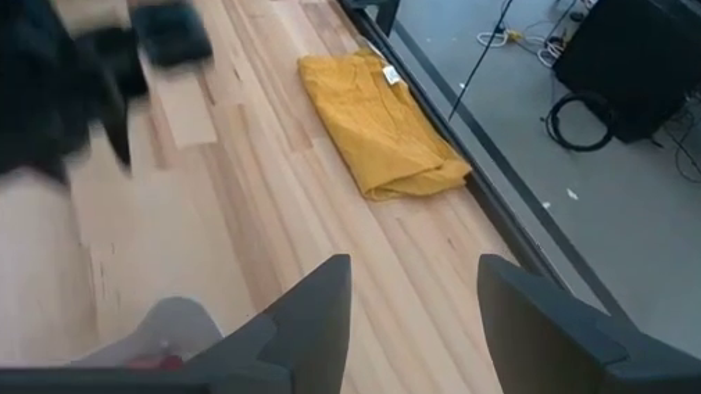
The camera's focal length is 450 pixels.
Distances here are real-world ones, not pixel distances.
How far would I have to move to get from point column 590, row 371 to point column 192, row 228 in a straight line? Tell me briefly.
roughly 391 mm

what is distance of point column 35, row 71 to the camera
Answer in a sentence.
I'd estimate 180 mm.

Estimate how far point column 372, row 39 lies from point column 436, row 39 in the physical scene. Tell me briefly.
About 1868 mm apart.

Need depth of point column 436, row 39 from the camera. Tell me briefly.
Maybe 2349 mm.

